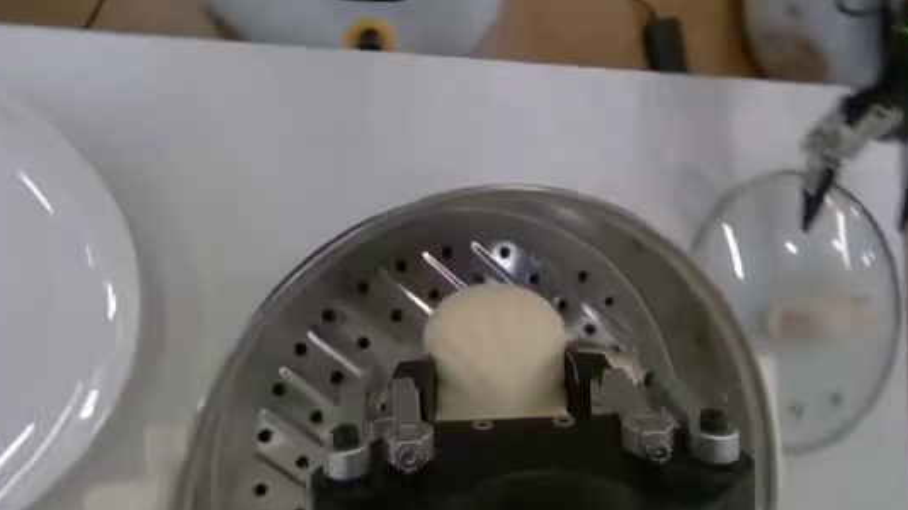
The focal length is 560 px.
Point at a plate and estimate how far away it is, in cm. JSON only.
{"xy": [9, 342], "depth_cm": 37.8}
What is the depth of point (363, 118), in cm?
45.8
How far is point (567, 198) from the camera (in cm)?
26.6
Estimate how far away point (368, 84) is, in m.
0.459
